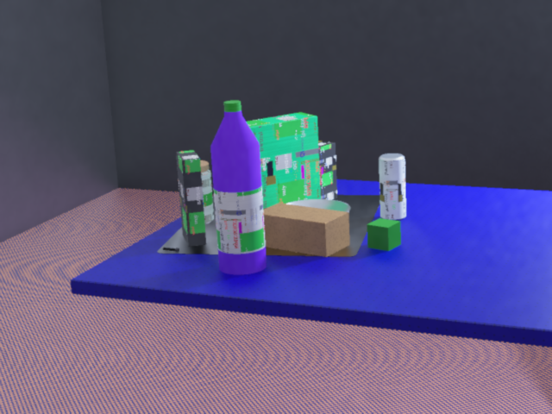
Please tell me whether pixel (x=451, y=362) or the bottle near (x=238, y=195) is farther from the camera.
pixel (x=451, y=362)
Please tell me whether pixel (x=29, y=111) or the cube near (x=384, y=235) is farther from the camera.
pixel (x=29, y=111)
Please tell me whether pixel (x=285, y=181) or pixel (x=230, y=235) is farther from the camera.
pixel (x=285, y=181)
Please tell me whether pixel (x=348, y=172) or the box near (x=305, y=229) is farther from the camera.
pixel (x=348, y=172)
